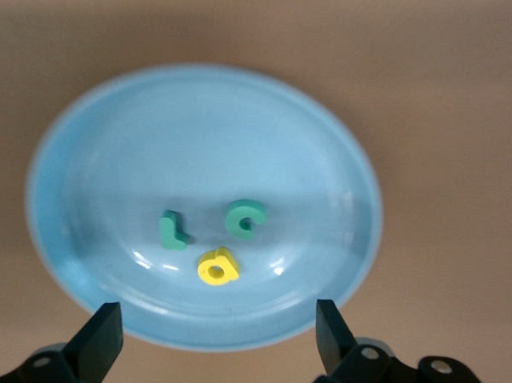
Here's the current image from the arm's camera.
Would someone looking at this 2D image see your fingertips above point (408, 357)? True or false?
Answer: True
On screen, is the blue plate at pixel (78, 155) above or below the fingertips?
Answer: Above
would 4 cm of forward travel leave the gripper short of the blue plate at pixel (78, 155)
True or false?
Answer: False
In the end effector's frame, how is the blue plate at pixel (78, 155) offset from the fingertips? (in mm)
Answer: left: 80, up: 76 and forward: 25
